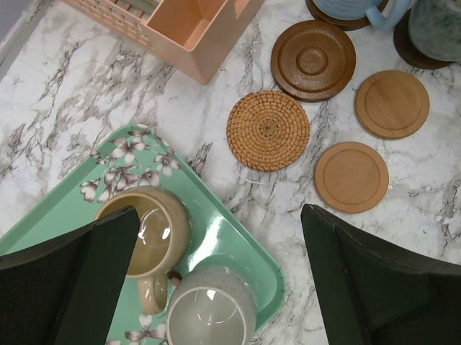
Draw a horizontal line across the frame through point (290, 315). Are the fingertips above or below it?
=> above
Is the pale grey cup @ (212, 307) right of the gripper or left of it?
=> left
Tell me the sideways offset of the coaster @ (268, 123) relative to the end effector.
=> right 5.5 cm
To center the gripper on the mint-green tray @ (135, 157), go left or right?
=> left
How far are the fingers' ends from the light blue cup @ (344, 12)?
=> 33.5 cm
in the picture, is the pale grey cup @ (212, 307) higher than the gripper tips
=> no
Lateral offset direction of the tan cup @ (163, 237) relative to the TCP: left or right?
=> left
